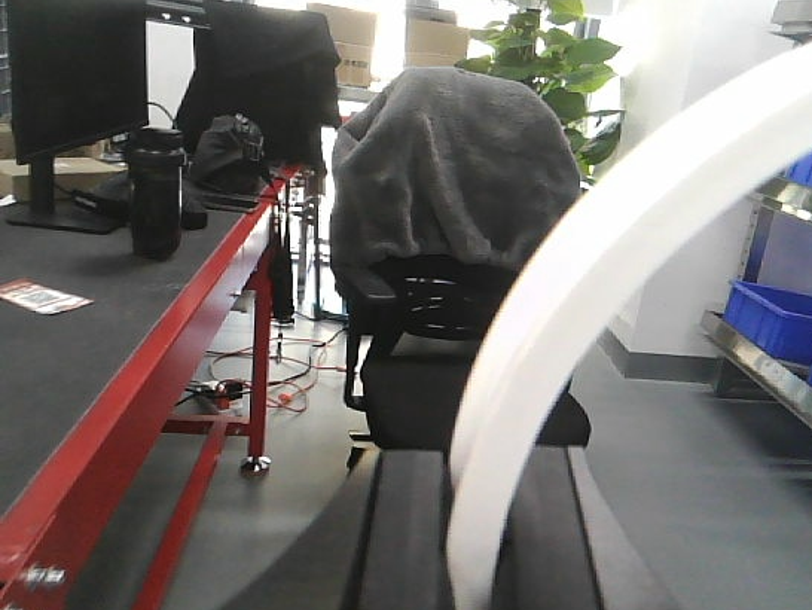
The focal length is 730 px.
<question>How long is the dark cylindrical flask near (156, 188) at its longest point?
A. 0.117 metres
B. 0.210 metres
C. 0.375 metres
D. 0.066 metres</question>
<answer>B</answer>
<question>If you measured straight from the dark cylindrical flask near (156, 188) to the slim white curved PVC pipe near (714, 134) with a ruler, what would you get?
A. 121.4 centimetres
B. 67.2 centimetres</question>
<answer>A</answer>
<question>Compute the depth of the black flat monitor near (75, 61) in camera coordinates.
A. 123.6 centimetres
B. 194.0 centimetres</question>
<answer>A</answer>
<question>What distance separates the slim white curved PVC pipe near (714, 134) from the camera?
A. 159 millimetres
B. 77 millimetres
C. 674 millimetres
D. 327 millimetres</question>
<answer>B</answer>
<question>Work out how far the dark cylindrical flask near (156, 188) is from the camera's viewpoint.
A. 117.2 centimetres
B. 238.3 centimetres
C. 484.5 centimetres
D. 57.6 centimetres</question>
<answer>A</answer>
